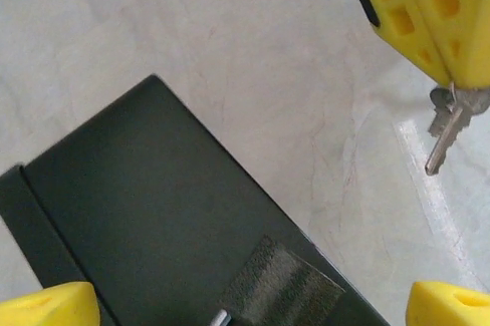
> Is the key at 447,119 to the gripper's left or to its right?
Right
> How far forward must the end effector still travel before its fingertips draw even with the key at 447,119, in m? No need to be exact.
Around 0.05 m
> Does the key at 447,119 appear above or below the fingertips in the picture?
Above
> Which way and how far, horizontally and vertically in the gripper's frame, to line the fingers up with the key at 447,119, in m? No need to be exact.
0.06 m to the right, 0.03 m up
